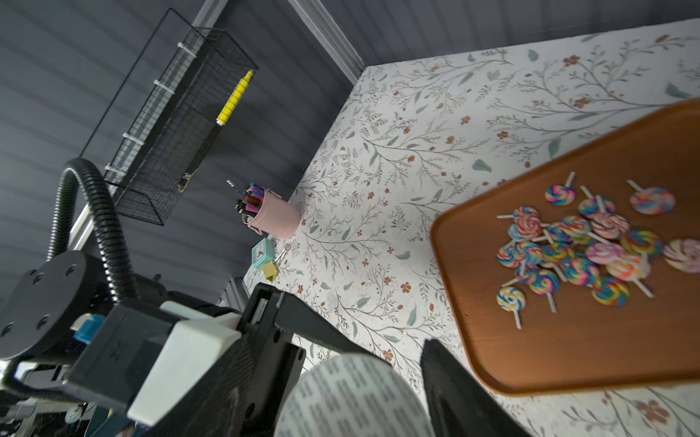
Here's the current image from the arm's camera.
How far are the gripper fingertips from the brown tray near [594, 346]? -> 0.285 metres.
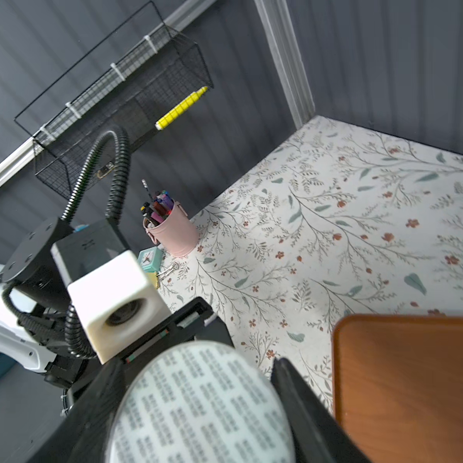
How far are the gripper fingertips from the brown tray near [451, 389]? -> 0.344 metres.
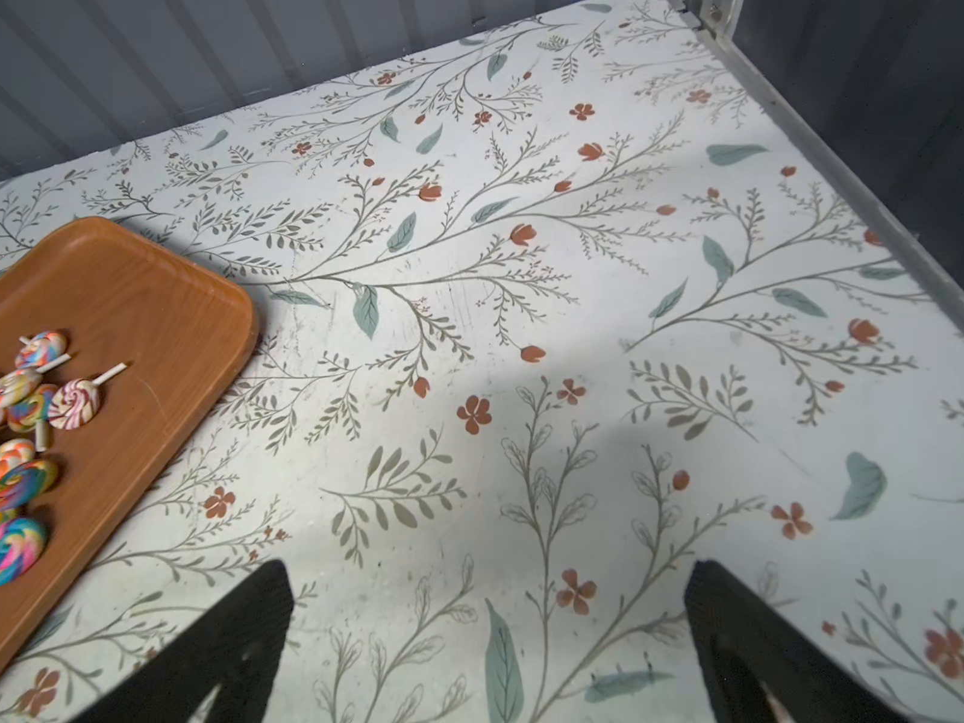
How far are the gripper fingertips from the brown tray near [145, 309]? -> 0.275 metres.
